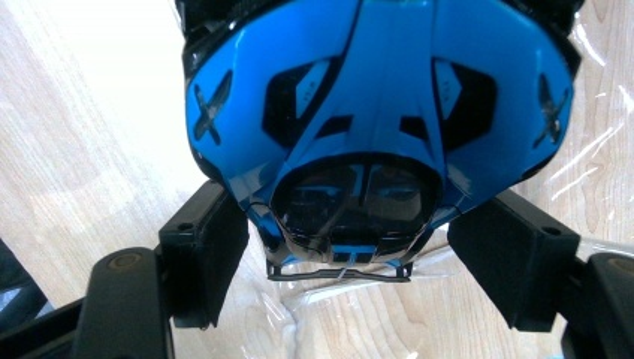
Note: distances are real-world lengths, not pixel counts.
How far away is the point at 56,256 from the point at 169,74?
0.147m

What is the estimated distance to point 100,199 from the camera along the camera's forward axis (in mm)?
208

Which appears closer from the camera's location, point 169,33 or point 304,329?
point 169,33

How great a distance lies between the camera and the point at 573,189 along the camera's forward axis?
0.832ft

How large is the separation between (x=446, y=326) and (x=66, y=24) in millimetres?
347

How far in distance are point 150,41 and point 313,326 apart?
23.4 centimetres

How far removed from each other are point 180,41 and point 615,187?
0.337 metres

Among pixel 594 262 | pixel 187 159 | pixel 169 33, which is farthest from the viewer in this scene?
pixel 187 159

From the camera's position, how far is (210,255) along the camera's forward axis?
73 millimetres

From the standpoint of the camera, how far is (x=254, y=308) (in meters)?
0.252

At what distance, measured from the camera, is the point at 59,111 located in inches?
7.37

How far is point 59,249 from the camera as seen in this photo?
8.45 inches

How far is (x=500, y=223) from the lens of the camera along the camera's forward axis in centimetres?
7.8

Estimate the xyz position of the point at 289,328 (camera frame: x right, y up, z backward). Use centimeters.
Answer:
(-2.2, -12.1, -26.3)

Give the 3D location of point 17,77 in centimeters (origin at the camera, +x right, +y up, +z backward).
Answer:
(-16.6, 5.7, -17.9)

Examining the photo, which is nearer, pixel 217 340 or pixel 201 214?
pixel 201 214

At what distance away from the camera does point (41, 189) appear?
20.0 cm
